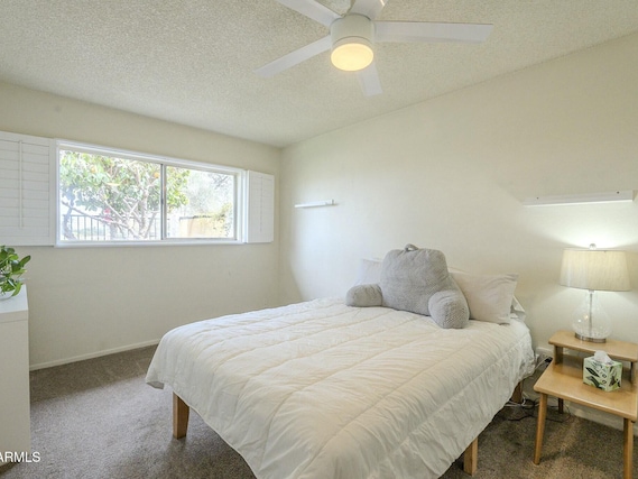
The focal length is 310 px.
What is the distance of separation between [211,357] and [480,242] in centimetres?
218

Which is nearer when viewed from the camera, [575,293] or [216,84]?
[575,293]

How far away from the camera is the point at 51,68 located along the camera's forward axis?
2264 millimetres

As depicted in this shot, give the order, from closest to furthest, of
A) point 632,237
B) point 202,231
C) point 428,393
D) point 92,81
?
point 428,393 → point 632,237 → point 92,81 → point 202,231

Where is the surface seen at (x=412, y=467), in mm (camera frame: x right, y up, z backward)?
(335, -820, -1110)

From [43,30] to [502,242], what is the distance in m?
3.39

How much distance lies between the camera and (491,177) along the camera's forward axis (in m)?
2.46

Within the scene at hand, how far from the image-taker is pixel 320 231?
3809 mm

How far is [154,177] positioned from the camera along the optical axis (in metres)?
3.34

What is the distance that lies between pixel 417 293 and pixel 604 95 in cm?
174

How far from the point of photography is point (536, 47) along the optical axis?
2.02m

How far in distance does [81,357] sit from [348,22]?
3.45m

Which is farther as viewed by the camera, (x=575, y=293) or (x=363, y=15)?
(x=575, y=293)

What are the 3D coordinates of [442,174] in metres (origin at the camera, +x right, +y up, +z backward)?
(1.09, 0.58, -2.74)

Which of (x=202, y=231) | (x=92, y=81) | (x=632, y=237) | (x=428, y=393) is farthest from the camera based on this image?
(x=202, y=231)

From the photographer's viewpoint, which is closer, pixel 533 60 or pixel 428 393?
pixel 428 393

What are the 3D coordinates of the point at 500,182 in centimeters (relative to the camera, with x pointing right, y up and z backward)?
(142, 45, -241)

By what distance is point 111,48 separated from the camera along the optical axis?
2.02 m

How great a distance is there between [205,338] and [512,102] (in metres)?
2.68

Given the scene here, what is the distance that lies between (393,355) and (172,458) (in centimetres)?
131

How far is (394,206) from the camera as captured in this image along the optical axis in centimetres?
307

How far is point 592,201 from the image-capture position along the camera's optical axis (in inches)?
78.0

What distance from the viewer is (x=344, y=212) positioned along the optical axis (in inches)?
139
